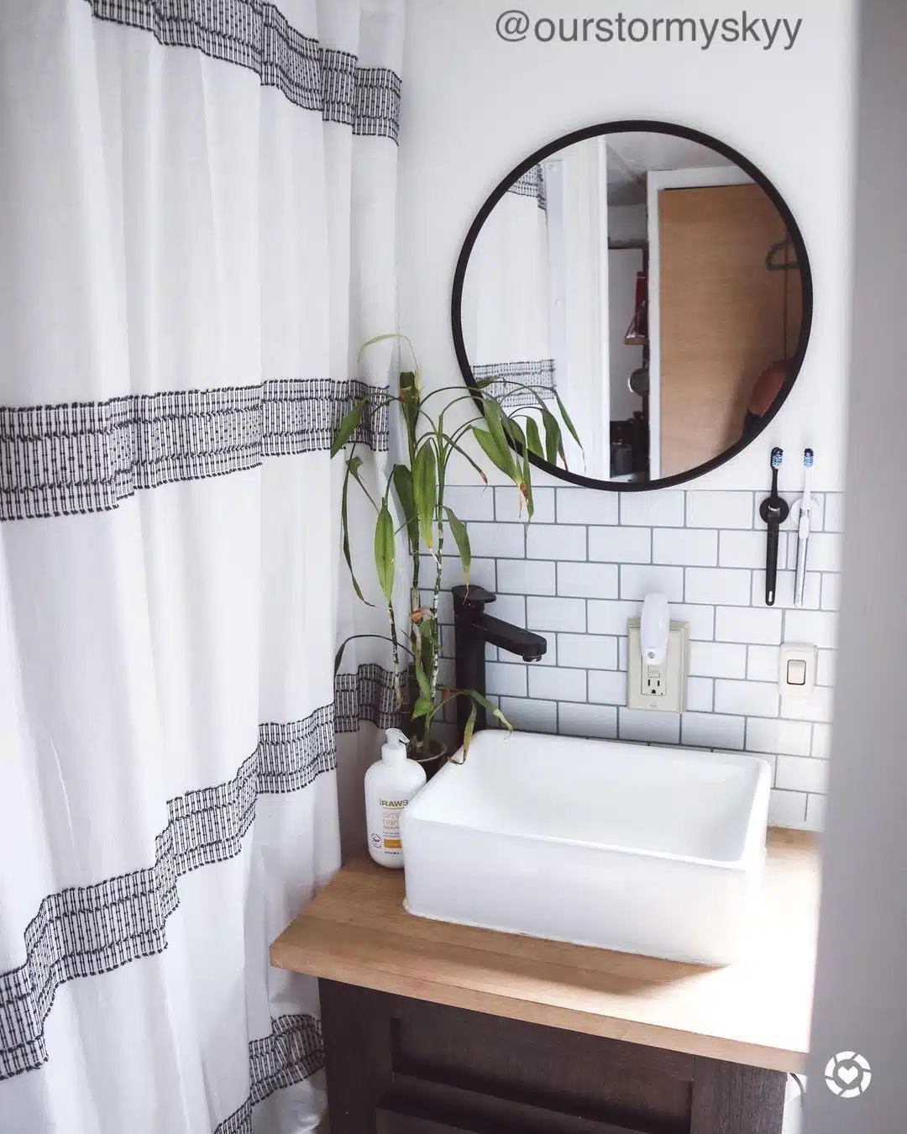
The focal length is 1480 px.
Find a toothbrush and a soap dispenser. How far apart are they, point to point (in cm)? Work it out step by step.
Toothbrush: at (774, 523), depth ≈ 174.5 cm
Soap dispenser: at (390, 799), depth ≈ 173.6 cm
Offset in the image plane ≈ 55.7 cm
Depth offset = 174.5 - 173.6 = 0.9 cm
Straight-line distance = √(offset in the image plane² + depth offset²) = √(55.7² + 0.9²) = 55.7 cm
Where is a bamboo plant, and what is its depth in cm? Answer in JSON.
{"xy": [437, 515], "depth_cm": 186.9}
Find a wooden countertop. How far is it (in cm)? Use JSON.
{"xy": [579, 975], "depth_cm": 154.6}
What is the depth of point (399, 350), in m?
1.89
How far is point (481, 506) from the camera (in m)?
1.89
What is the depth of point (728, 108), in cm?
169.5
